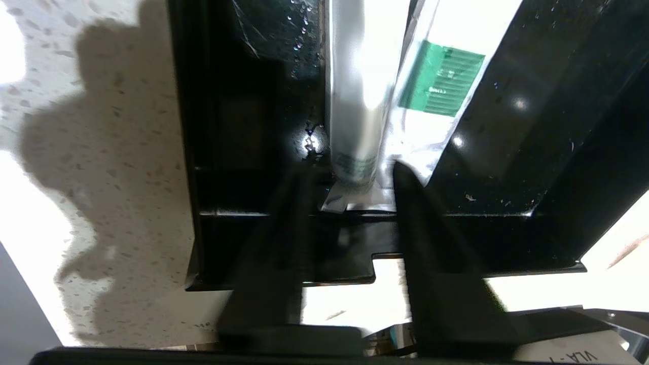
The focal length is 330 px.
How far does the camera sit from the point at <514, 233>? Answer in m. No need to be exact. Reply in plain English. The range from the camera to the point at <514, 233> is 0.20 m.
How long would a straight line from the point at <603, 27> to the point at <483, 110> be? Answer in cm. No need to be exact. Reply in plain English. The point at <603, 27> and the point at <483, 110> sit about 6 cm from each other.
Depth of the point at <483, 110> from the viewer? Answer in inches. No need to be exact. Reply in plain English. From the viewpoint of this photo, the point at <483, 110> is 6 in away.
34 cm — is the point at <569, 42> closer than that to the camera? Yep.
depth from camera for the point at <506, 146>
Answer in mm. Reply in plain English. The camera sees the point at <506, 146> at a depth of 176 mm.
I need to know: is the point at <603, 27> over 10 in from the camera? Nope.
